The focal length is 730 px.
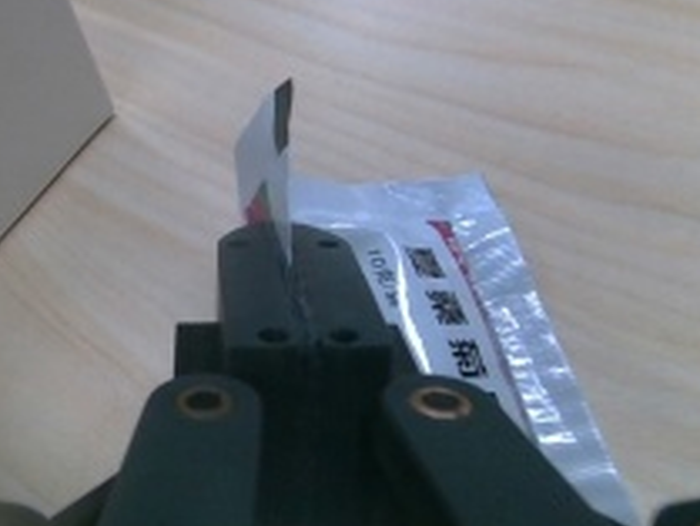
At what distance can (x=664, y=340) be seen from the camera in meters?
0.142

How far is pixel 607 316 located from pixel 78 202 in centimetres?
11.6

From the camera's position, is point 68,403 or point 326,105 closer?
point 68,403

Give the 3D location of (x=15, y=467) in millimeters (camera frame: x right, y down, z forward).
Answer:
(-64, 40, 132)

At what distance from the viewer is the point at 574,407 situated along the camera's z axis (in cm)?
13.5

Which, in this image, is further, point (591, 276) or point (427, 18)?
point (427, 18)

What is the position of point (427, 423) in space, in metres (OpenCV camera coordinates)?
(0.007, 0.015, 0.073)

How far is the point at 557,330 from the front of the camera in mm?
144

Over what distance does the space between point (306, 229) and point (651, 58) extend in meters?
0.102

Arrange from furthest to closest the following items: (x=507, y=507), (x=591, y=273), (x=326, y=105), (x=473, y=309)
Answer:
1. (x=326, y=105)
2. (x=591, y=273)
3. (x=473, y=309)
4. (x=507, y=507)

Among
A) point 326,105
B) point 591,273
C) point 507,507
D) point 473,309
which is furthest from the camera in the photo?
point 326,105

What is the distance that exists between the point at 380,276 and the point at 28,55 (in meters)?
0.090

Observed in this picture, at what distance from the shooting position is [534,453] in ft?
0.229

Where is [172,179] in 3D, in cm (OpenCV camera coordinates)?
(-4.2, -2.0, 16.9)

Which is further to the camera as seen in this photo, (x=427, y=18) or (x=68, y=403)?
(x=427, y=18)

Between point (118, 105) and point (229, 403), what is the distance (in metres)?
0.134

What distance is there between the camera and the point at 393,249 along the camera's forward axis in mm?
137

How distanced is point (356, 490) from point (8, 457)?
0.083 m

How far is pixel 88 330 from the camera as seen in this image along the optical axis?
148 millimetres

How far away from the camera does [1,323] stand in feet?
0.490

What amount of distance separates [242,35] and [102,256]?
7.6cm

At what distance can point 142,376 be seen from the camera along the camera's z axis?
14.1cm

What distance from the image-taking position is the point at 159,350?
14.5 cm
